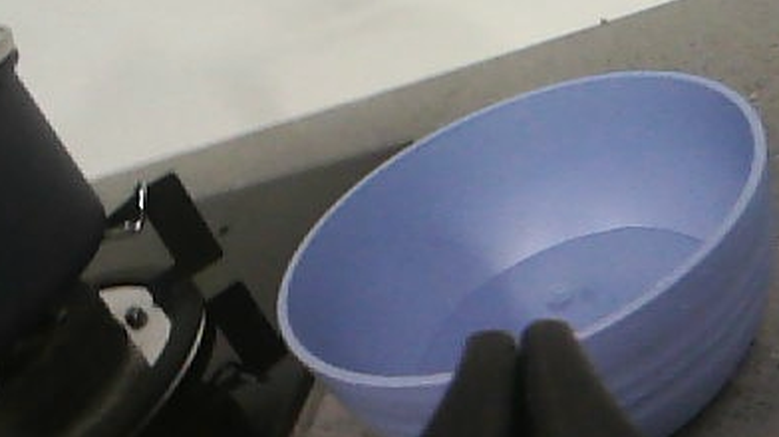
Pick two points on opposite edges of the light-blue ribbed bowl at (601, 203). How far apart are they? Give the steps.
Physical span ≈ 14.4 cm
Edges: (289, 267), (774, 251)
Span in pixels = √((774 - 289)² + (267 - 251)²) = 485 px
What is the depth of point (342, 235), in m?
0.322
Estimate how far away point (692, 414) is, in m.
0.258
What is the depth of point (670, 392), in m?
0.238
